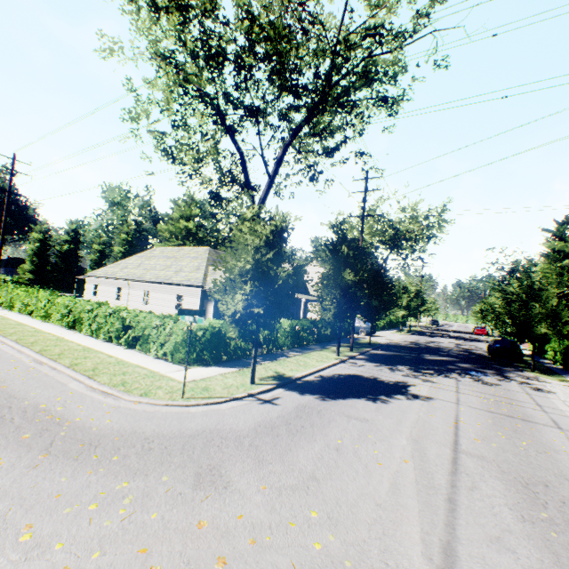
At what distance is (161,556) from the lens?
331 cm

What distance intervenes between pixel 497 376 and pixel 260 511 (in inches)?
662

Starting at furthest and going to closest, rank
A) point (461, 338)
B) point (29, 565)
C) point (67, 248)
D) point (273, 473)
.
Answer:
1. point (67, 248)
2. point (461, 338)
3. point (273, 473)
4. point (29, 565)

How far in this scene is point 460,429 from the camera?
25.9 ft

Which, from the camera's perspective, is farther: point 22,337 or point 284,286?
point 22,337

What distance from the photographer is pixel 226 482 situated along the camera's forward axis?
15.5 ft

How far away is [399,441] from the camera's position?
22.4 ft

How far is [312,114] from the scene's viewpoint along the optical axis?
16891mm

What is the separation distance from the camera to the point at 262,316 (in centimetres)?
889

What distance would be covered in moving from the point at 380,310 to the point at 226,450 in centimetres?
1836

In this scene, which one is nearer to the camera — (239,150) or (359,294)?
(359,294)

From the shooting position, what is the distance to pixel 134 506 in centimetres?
402

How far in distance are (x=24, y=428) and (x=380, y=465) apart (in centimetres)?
722

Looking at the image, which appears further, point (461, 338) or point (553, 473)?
point (461, 338)

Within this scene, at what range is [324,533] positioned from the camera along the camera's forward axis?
12.7 ft

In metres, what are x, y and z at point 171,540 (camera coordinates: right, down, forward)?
(-1.41, 3.19, 3.53)

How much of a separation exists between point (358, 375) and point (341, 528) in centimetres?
927

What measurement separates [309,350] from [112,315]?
10897mm

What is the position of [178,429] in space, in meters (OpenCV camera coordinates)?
(-2.35, 3.22, 6.30)

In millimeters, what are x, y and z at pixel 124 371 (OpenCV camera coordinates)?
(-5482, 2978, 9773)

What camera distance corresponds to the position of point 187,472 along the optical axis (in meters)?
4.87

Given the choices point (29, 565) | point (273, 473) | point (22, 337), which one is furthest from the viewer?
point (22, 337)

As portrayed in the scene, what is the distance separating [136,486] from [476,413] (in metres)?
9.96
